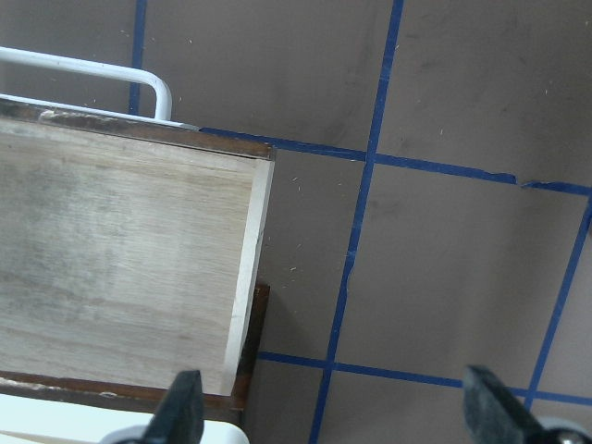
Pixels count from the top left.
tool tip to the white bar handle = 0.29 metres
